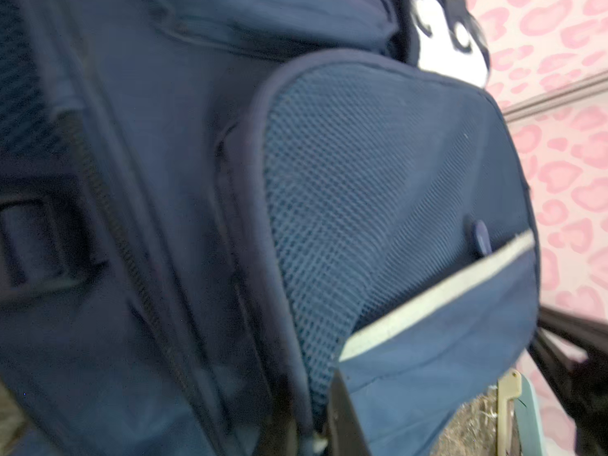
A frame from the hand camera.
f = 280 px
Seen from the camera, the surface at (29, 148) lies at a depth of 0.082 m.
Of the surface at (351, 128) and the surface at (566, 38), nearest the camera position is the surface at (351, 128).
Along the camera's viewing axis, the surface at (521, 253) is 0.186 m out.
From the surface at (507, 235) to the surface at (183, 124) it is 0.204 m.
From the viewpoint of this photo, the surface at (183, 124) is 0.079 m away.
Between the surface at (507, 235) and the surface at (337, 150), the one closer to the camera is the surface at (337, 150).
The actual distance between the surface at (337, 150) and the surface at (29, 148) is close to 0.091 m.
